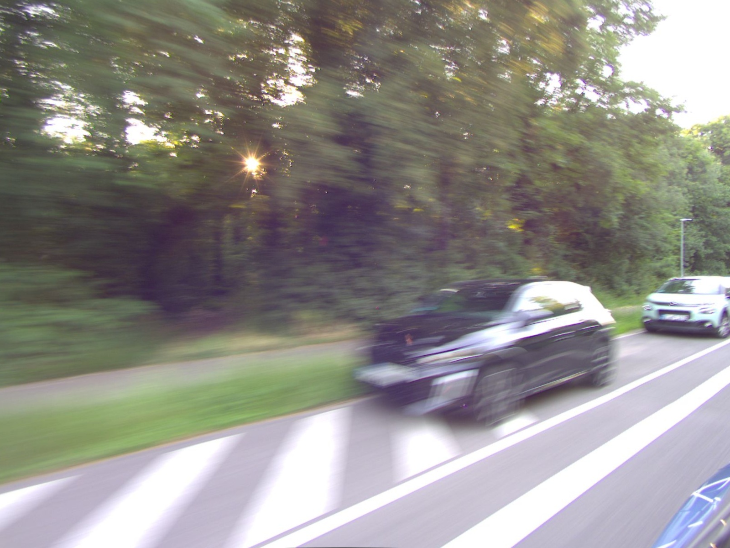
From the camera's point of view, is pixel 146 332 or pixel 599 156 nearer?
pixel 146 332

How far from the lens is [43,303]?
779 centimetres

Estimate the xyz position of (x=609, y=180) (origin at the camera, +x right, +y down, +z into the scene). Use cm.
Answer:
(923, -342, 1757)

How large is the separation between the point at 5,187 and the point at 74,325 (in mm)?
2595

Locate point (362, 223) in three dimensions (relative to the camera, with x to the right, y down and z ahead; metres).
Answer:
(-0.10, -1.28, 12.06)

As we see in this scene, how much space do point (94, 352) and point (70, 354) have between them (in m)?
0.36

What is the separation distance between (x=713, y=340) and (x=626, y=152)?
9.96 metres

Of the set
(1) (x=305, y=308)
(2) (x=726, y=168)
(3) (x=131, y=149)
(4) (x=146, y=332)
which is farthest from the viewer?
(2) (x=726, y=168)

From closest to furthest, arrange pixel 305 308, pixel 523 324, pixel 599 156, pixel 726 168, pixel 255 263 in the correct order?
1. pixel 523 324
2. pixel 305 308
3. pixel 255 263
4. pixel 599 156
5. pixel 726 168

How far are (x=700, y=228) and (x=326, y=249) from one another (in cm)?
3470

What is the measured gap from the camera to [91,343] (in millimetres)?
7252

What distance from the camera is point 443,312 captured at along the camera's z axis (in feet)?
18.0

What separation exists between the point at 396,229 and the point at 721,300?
790 centimetres

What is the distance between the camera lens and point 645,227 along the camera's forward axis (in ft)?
83.3

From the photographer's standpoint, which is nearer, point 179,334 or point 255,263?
point 179,334

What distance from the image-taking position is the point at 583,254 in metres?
26.6

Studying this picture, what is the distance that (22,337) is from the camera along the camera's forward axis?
644 centimetres

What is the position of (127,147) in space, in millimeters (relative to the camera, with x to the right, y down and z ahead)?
(-3385, -1732, 6263)

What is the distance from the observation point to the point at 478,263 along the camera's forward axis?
17305 millimetres

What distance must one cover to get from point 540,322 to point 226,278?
23.8 m

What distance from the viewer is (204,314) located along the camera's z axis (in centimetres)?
1746

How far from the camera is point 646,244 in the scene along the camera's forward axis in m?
26.0

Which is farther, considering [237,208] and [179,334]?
[237,208]
